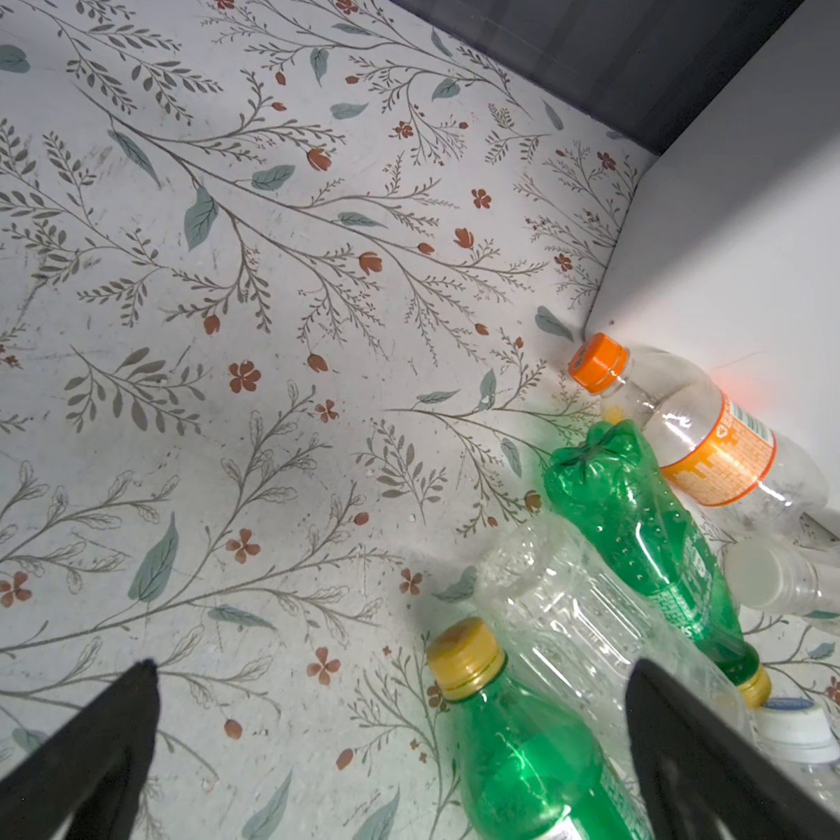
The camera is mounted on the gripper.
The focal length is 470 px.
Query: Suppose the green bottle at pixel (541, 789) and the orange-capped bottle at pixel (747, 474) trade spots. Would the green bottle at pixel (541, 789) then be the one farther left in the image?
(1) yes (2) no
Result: (2) no
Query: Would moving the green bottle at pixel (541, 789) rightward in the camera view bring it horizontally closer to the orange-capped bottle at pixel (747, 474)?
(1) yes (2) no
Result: (1) yes
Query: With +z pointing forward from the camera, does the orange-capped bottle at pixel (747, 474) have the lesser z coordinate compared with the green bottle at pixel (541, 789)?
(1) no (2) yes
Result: (1) no
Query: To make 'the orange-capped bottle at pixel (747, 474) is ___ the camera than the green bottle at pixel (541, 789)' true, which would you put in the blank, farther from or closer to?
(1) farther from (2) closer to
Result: (1) farther from
